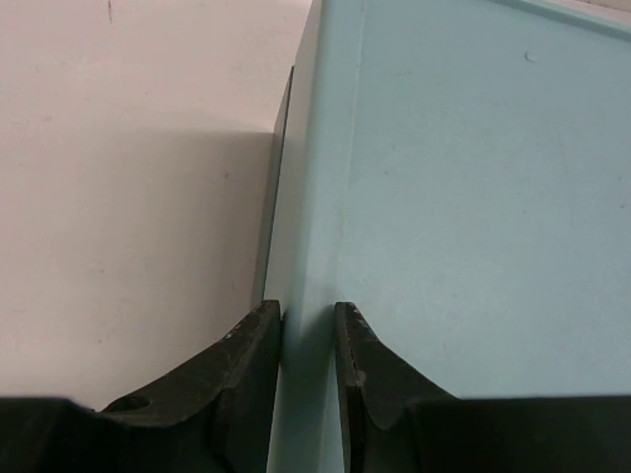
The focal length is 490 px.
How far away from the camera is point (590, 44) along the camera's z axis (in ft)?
0.725

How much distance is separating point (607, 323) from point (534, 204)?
57mm

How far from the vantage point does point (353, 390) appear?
3.28 inches

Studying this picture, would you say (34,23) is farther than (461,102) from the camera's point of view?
Yes

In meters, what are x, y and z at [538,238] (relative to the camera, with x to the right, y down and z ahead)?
(0.089, 0.001, 0.193)

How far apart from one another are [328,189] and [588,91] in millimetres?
138

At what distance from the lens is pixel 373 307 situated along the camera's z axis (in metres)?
0.171

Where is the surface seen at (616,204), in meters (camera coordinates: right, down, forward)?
(0.129, -0.014, 0.205)

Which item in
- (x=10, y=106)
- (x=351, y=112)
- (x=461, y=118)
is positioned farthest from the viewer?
(x=10, y=106)

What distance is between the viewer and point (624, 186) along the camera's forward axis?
208 millimetres

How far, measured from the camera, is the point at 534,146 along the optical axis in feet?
0.663

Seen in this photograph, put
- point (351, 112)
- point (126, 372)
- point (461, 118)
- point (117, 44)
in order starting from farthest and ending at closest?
point (117, 44) > point (126, 372) > point (461, 118) > point (351, 112)

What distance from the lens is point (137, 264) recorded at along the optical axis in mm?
299

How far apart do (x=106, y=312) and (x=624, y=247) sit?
27.1cm

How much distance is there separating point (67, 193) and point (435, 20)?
0.229 meters

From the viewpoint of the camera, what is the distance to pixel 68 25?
32.3 centimetres

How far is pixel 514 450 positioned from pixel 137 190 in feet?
1.007

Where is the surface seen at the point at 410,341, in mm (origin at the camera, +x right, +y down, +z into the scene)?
(34, 37, 171)

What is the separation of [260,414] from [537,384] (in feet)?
0.391

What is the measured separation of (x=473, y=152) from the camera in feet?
0.640

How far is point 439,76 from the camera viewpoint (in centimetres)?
19.9

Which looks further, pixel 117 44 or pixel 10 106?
pixel 117 44

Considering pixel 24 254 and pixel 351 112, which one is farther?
pixel 24 254
